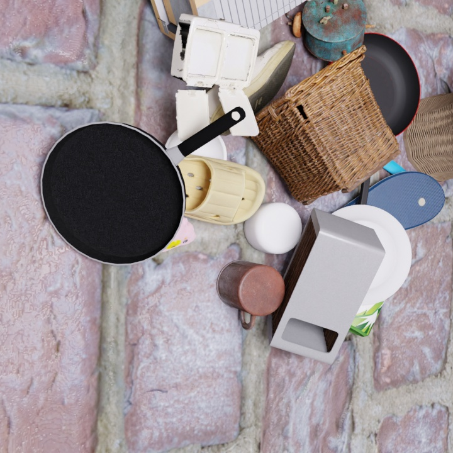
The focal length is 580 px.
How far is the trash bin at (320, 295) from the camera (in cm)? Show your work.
Opposite edges: (352, 221), (295, 354)
Actual span ≈ 25.1 cm
Span in pixels = sqrt((352 - 295)^2 + (354 - 221)^2) = 145 px
Distance = focal length * actual span / span in pixels = 580 * 25.1 / 145 = 100.4 cm
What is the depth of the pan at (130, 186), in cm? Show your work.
Opposite edges: (49, 221), (243, 110)
Actual span ≈ 33.8 cm
Span in pixels = sqrt((243 - 49)^2 + (221 - 110)^2) = 224 px
Distance = focal length * actual span / span in pixels = 580 * 33.8 / 224 = 87.5 cm
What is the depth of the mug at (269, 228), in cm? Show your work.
Opposite edges: (243, 228), (302, 228)
Actual span ≈ 10.7 cm
Span in pixels = 302 - 243 = 59 px
Distance = focal length * actual span / span in pixels = 580 * 10.7 / 59 = 105.2 cm
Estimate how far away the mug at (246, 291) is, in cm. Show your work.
Opposite edges: (231, 262), (271, 313)
Actual span ≈ 11.5 cm
Span in pixels = sqrt((271 - 231)^2 + (313 - 262)^2) = 65 px
Distance = focal length * actual span / span in pixels = 580 * 11.5 / 65 = 102.6 cm
